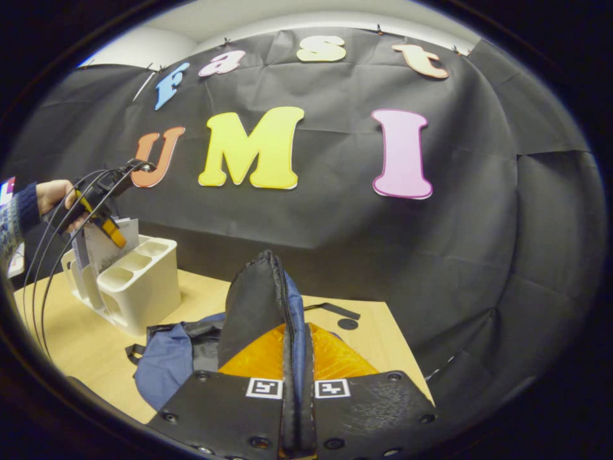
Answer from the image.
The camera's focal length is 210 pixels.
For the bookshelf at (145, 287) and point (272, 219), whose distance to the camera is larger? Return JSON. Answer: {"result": "point (272, 219)"}
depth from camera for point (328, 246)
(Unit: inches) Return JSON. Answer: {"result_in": 22.3}
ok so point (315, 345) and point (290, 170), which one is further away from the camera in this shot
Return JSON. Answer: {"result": "point (290, 170)"}
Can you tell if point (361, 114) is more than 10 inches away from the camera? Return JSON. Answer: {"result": true}
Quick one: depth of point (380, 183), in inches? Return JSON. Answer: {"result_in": 19.9}
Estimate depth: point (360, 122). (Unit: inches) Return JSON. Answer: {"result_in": 20.3}
